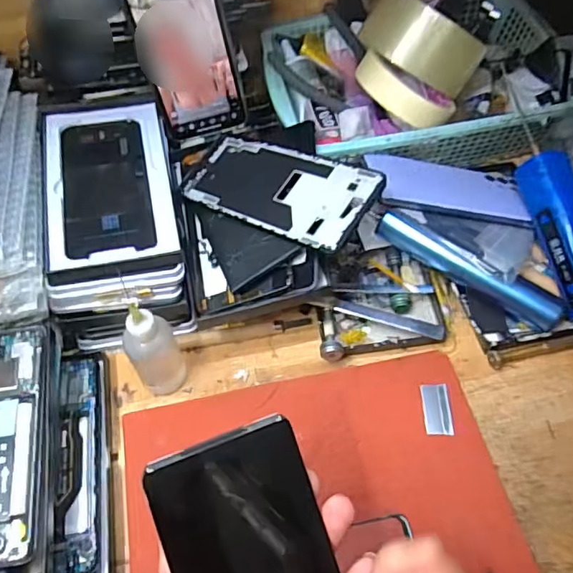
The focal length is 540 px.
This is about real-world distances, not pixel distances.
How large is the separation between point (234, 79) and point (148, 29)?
7.9 cm

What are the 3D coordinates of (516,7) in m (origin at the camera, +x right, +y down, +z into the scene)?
(0.226, -0.274, 0.550)

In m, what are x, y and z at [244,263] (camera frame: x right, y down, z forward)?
(-0.032, -0.017, 0.400)

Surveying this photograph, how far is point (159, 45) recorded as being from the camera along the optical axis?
439mm

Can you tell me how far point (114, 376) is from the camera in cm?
42.6

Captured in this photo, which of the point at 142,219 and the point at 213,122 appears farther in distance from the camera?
the point at 213,122

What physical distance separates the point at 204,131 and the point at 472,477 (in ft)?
1.193

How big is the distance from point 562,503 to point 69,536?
329mm

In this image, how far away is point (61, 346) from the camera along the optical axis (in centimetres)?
40.2

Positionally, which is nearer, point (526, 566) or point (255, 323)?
point (526, 566)

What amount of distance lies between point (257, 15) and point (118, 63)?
0.164 m

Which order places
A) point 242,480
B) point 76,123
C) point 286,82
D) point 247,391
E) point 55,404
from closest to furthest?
point 242,480
point 55,404
point 247,391
point 76,123
point 286,82

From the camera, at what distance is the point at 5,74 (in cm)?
42.2

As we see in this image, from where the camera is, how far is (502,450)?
1.253 feet

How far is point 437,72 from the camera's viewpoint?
47.3 cm

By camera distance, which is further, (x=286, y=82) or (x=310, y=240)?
(x=286, y=82)

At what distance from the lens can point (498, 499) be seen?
1.188 ft

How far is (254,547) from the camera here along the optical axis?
0.235 metres

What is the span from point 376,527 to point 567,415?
0.162 meters

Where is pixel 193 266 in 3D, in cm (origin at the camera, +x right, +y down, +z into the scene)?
(-7.3, -1.5, 41.5)

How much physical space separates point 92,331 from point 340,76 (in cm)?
34.5

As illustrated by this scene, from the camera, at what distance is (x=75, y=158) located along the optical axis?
0.432 meters

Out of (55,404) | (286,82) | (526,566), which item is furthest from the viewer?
(286,82)
